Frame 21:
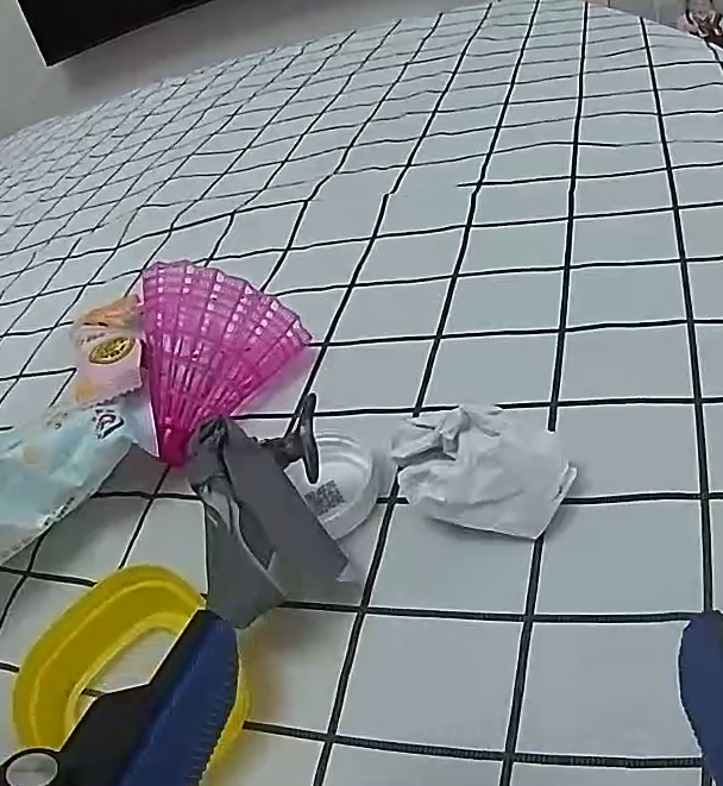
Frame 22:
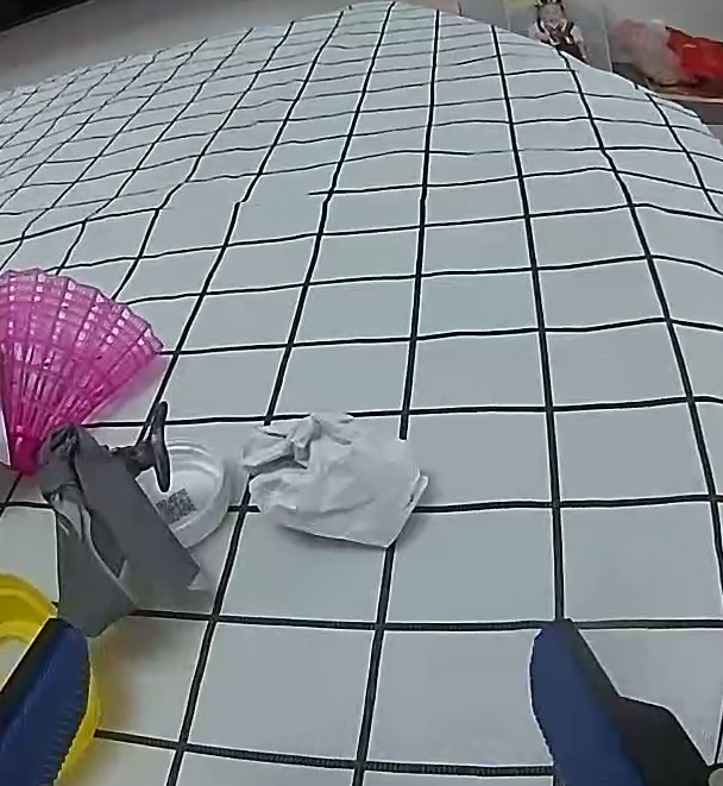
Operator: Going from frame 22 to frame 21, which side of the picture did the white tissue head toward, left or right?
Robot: Right
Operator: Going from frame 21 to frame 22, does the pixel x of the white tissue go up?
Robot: No
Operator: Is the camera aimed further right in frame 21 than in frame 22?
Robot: No
